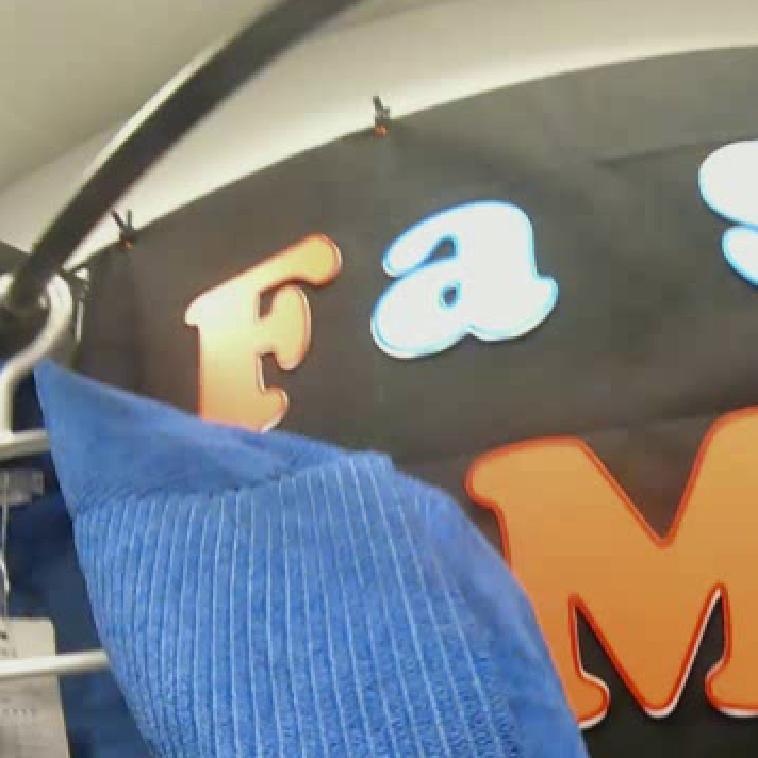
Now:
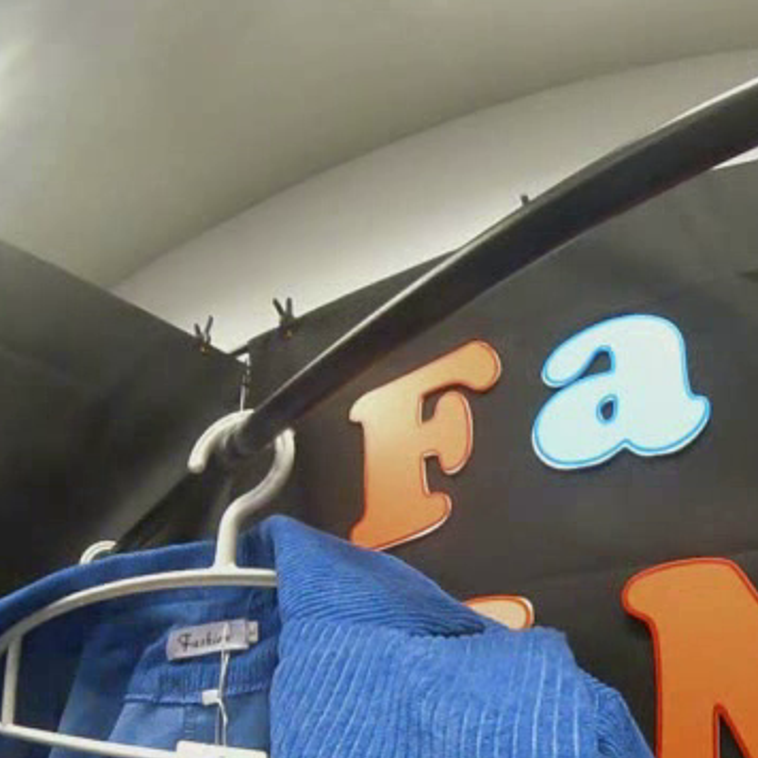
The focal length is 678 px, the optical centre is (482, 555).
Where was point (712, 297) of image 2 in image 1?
[563, 183]
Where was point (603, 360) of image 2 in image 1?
[447, 247]
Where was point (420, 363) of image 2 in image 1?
[257, 261]
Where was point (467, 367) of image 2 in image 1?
[305, 261]
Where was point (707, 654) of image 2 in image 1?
[559, 540]
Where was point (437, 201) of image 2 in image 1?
[291, 117]
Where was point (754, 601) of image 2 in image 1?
[606, 483]
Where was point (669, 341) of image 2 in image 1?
[516, 225]
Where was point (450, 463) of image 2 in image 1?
[287, 358]
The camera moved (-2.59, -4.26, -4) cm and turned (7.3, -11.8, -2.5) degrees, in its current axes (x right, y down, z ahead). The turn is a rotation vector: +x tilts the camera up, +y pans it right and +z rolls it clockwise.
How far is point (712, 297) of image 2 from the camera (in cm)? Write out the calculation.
Same point in image 1: (563, 183)
Lens distortion: too large to triangulate
Depth ≈ 83.2 cm
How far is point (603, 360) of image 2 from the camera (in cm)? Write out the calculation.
Same point in image 1: (447, 247)
Lens distortion: too large to triangulate
Depth ≈ 89.5 cm
